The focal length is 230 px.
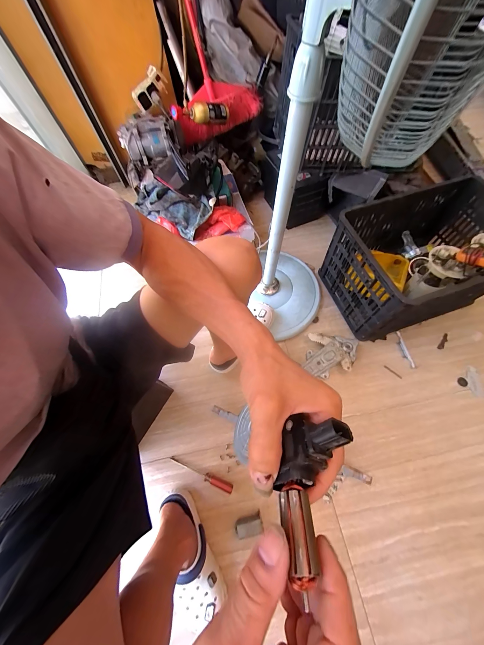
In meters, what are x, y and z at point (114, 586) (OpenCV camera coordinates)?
(-0.177, 0.367, 0.321)

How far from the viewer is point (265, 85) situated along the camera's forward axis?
894 mm

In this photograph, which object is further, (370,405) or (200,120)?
(200,120)

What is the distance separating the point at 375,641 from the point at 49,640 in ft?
2.23

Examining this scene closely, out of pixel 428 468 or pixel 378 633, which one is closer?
pixel 378 633

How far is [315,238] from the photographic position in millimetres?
990

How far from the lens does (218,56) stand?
85.0 cm

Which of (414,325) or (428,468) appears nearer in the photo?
(428,468)

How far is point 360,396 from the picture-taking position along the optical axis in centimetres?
69.5

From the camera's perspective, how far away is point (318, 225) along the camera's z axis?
3.312 ft

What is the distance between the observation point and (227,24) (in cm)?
76.2

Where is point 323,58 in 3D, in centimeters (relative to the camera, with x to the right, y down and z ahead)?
(10.5, -34.2, 30.0)

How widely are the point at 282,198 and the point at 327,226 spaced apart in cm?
59.6

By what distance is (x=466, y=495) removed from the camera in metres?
0.59

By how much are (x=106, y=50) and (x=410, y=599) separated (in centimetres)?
168.9

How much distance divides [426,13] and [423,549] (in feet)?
2.94

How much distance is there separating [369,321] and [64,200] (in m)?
0.76

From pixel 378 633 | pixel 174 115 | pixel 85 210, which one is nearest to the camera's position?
pixel 85 210

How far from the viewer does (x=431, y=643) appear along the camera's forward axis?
1.611 feet

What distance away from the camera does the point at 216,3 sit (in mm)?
718

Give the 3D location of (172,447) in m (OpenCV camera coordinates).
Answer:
(-0.203, 0.367, 0.677)

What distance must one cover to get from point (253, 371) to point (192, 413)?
1.919 feet

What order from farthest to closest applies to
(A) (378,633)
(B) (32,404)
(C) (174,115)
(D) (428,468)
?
(C) (174,115) → (D) (428,468) → (A) (378,633) → (B) (32,404)
